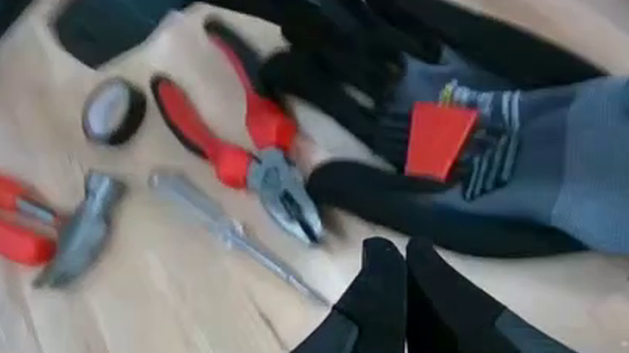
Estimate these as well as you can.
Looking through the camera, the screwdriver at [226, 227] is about 0.264 metres away.
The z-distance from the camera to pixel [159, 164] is 0.308 metres.
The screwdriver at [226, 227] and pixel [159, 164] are 0.072 metres apart.
